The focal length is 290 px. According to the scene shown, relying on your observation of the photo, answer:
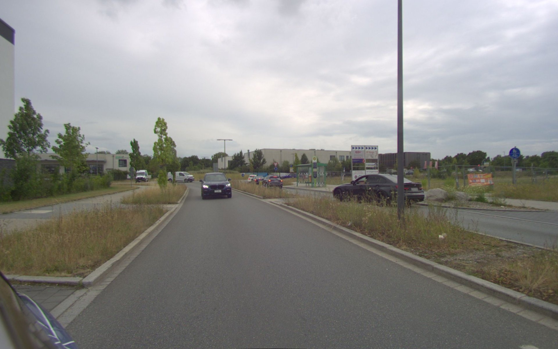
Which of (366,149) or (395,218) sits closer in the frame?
(395,218)

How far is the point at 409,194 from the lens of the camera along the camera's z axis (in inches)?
464

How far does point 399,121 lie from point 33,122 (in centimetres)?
2453

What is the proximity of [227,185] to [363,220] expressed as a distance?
520 inches

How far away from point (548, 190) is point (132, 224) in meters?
21.3

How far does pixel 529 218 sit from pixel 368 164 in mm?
12211

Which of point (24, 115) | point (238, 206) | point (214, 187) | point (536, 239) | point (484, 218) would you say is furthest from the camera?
point (24, 115)

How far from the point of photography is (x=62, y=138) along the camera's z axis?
87.5 feet

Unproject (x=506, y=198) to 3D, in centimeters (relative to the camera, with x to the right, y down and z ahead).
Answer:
(1231, 127, 1538)

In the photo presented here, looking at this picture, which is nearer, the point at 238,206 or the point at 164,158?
the point at 238,206

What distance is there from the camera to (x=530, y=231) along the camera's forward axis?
6.99 m

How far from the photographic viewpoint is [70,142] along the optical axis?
2680 centimetres

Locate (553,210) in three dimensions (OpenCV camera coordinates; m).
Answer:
(10.35, 1.35, 10.76)

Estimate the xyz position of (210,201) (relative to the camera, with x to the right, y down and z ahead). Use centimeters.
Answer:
(-393, 165, 1781)

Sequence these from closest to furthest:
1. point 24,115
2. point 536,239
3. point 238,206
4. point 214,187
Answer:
point 536,239
point 238,206
point 214,187
point 24,115

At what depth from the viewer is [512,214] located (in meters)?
9.97

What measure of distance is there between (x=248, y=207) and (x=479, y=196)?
35.4ft

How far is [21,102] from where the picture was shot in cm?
2035

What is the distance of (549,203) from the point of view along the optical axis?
1301 cm

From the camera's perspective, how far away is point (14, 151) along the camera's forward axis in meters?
20.0

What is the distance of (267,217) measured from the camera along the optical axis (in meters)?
9.76

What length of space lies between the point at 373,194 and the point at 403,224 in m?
3.14

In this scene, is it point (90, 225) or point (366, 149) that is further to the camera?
point (366, 149)
